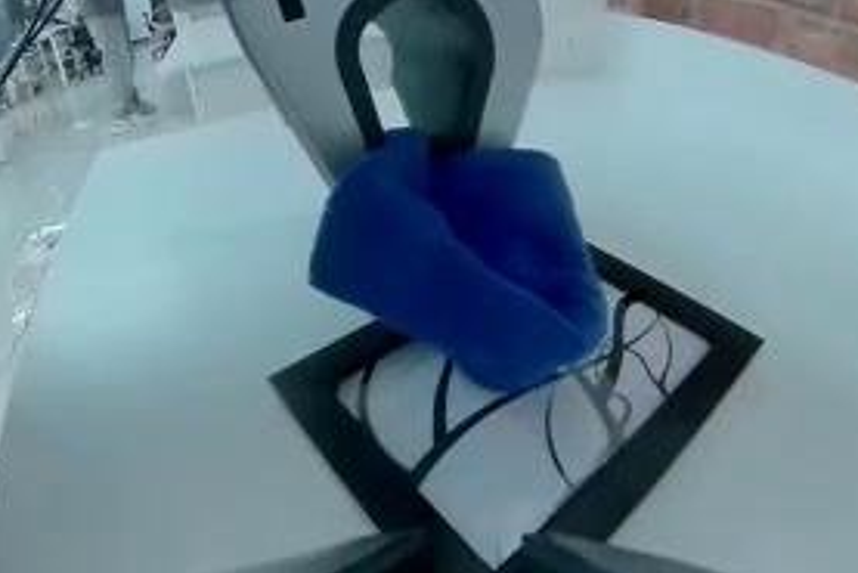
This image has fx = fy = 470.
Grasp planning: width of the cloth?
I'd put it at 8.5 cm.
